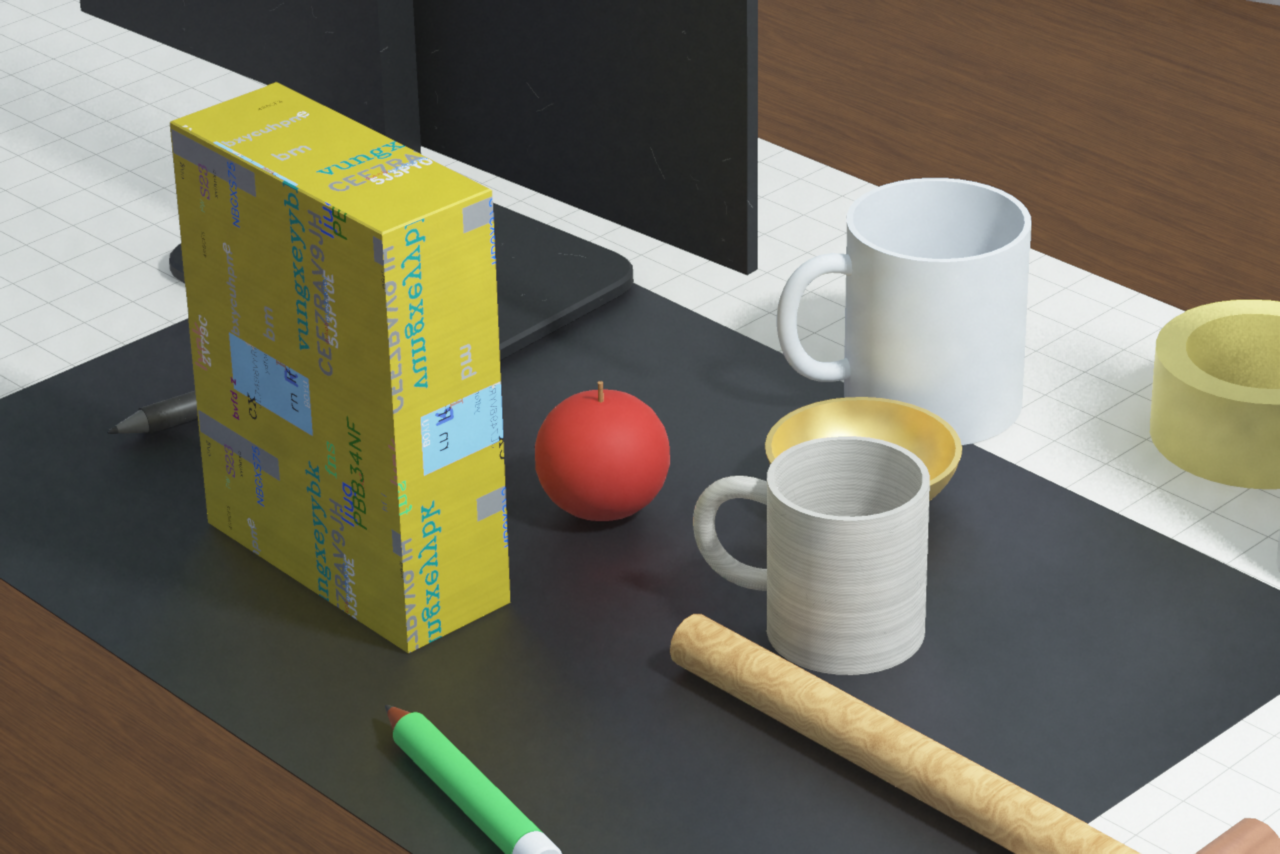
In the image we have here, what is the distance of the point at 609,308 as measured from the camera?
180.6 cm

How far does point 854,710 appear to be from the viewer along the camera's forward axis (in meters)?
1.439

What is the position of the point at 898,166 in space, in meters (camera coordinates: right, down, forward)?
(0.275, -0.277, 3.574)

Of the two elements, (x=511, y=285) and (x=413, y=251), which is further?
(x=511, y=285)

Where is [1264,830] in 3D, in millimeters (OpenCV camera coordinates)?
(253, 164, 1361)

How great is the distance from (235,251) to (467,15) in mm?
257

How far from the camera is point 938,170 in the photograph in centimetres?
356.4

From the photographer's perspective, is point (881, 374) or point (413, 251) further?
point (881, 374)

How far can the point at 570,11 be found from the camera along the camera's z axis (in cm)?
166.0

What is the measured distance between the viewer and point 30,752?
2.687m

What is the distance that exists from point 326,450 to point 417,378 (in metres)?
0.076

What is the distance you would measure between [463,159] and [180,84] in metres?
0.367

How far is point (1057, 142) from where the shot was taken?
11.870 ft

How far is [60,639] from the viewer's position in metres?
2.826

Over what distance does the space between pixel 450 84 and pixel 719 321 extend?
193 millimetres

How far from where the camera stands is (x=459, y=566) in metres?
1.527

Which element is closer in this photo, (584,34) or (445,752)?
(445,752)

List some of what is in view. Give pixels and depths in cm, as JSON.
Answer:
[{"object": "monitor", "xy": [525, 115], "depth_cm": 171.4}]
